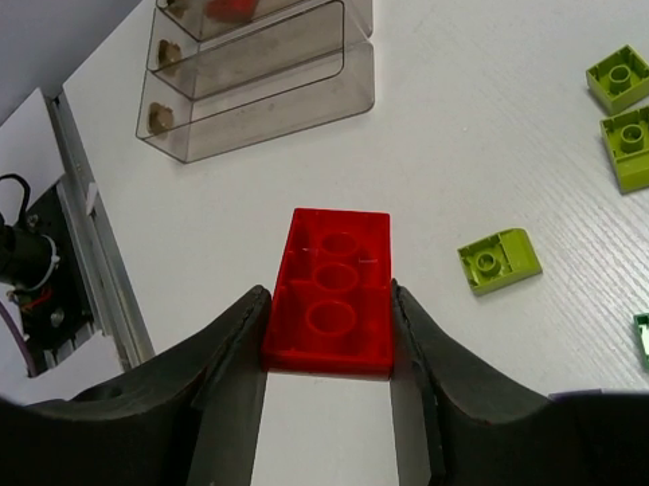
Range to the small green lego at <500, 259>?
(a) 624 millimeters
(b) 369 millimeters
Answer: (b)
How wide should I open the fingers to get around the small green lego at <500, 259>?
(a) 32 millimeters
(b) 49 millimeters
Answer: (b)
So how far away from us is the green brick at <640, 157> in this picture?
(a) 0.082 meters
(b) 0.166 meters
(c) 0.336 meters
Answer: (c)
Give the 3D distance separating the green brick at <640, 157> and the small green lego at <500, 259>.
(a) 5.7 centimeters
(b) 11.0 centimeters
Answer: (b)
